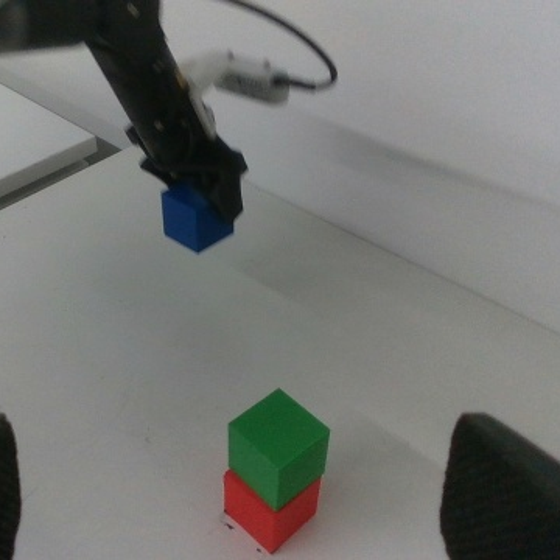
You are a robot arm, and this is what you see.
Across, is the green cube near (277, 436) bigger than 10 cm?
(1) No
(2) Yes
(1)
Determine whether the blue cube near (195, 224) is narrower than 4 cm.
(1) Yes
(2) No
(2)
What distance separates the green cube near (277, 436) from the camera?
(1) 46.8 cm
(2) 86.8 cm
(1)
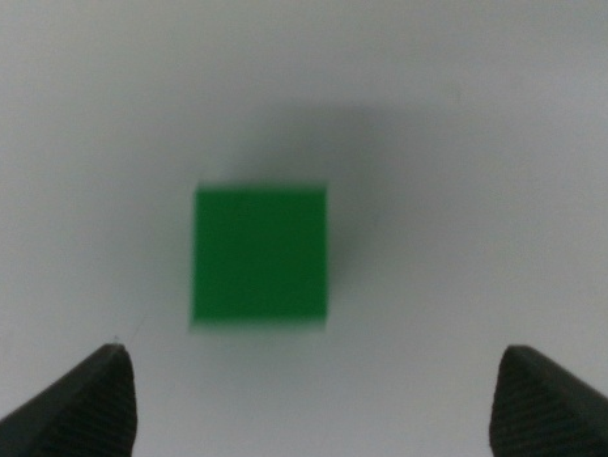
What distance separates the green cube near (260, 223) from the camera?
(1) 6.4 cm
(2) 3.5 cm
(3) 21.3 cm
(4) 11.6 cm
(3)
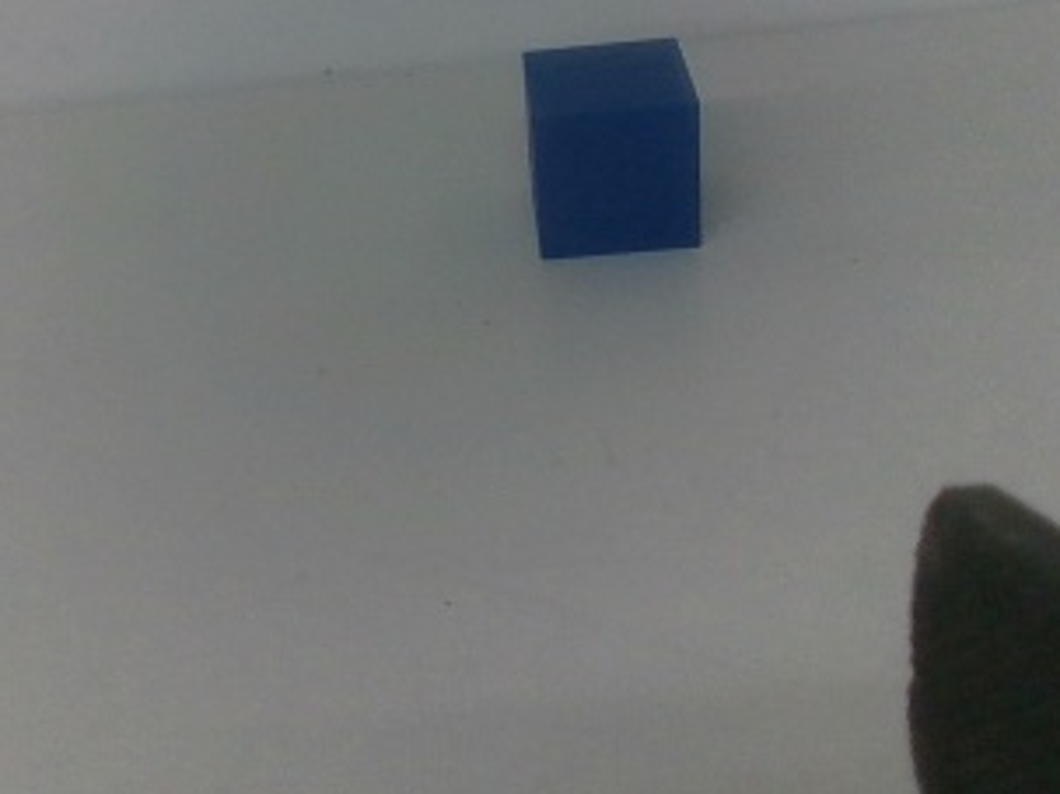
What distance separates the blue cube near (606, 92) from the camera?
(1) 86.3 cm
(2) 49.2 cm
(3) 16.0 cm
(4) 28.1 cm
(2)
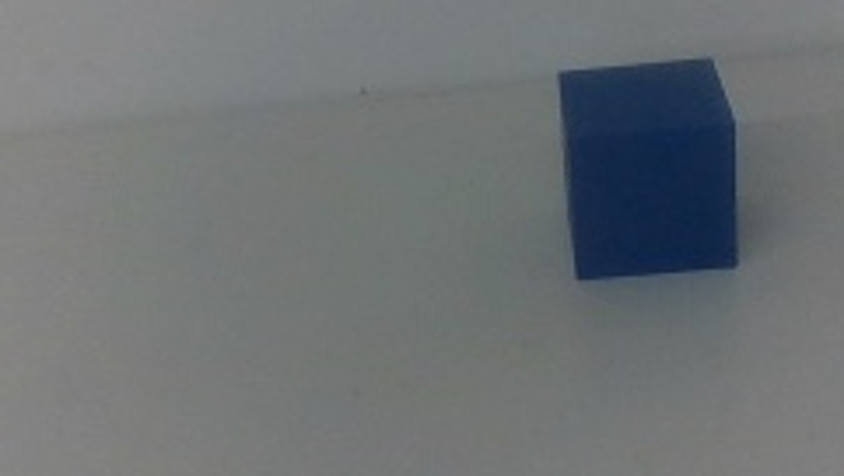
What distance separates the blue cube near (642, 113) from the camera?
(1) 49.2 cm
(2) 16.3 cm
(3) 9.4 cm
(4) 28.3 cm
(1)
